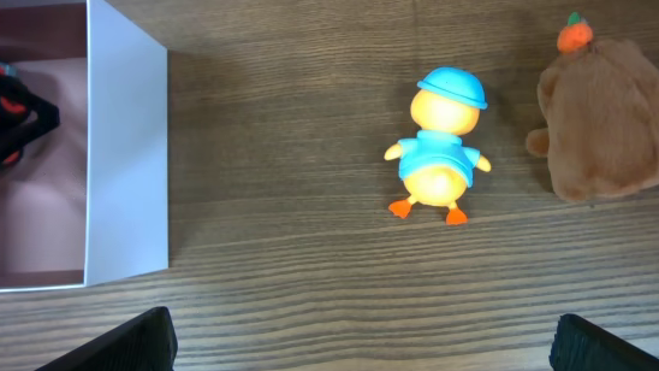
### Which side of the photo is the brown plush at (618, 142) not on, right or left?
left

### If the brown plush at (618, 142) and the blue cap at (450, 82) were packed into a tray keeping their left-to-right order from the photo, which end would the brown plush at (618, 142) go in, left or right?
right

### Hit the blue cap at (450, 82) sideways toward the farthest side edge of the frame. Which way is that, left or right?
left

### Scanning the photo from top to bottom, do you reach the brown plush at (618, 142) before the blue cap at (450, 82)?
no

